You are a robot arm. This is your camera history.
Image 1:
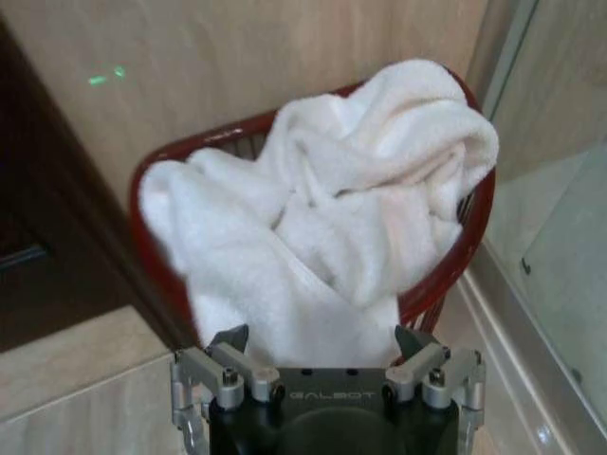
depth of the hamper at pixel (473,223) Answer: 29.4 cm
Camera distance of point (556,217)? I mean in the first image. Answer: 39.5 cm
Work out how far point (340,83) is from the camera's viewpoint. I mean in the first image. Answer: 39.7 cm
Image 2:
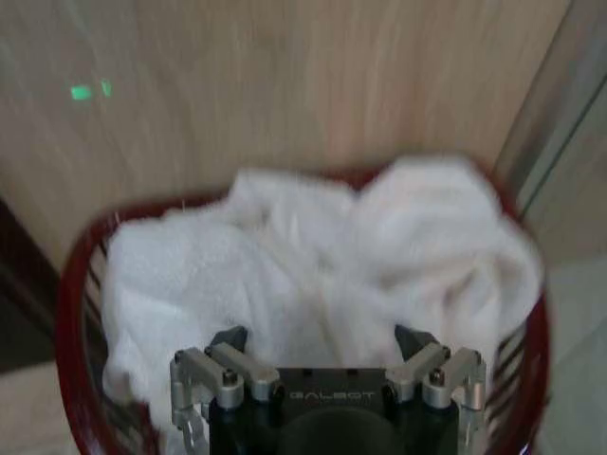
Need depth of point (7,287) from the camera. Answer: 28.5 cm
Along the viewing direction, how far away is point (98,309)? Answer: 25.9 cm
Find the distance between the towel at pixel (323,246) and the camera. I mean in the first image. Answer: 26.5 cm
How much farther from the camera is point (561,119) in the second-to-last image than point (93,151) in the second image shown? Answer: 11.7 cm
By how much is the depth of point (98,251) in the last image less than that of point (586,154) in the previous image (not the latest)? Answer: 7.5 cm
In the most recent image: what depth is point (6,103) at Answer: 21.3 cm
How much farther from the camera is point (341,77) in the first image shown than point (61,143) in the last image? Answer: 15.7 cm
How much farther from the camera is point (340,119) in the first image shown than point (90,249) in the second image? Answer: 8.0 cm
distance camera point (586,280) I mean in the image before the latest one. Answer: 37.3 cm
